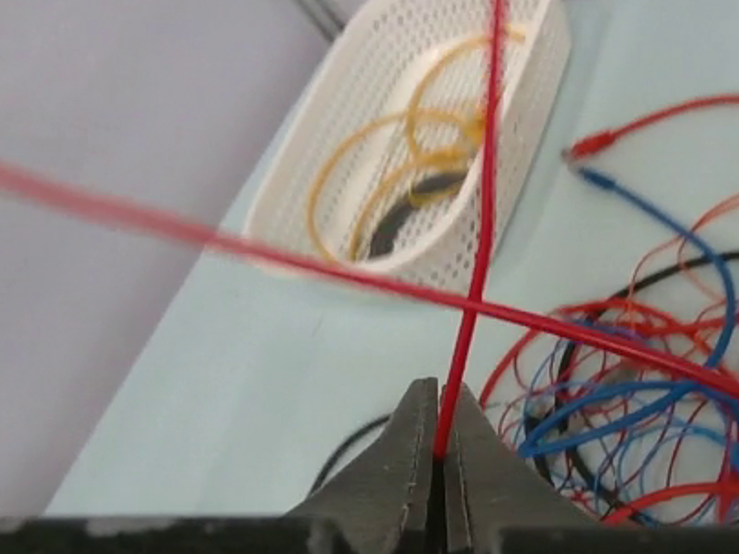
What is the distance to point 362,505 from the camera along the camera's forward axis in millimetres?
82

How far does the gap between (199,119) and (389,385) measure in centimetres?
46.6

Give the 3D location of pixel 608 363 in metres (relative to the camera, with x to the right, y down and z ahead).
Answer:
(0.154, 0.056, 0.446)

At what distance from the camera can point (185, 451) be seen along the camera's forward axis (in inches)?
26.14

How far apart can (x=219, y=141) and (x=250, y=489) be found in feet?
1.513

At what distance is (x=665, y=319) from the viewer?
1.410 ft

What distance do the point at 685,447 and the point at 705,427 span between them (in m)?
0.016

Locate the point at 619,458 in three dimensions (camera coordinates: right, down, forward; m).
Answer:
(0.145, 0.106, 0.397)

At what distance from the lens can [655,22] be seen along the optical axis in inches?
23.68

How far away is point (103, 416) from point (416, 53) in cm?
50.7

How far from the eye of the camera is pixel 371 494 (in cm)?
8.6

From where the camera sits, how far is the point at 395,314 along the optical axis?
0.594 metres

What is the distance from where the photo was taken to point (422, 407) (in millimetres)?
123

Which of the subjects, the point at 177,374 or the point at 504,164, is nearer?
the point at 504,164

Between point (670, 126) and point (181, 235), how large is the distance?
0.566 metres

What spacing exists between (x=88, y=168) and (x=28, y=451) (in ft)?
1.005

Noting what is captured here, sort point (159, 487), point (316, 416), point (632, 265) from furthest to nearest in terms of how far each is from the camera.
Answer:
point (159, 487), point (316, 416), point (632, 265)

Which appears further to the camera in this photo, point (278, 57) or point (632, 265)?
point (278, 57)

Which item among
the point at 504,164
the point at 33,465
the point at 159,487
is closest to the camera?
the point at 504,164

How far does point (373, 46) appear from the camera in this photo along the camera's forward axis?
0.742m

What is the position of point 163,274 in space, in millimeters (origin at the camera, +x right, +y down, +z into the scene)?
(-239, -2, 864)

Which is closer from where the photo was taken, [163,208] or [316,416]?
[316,416]

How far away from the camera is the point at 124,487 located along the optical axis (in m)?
0.691
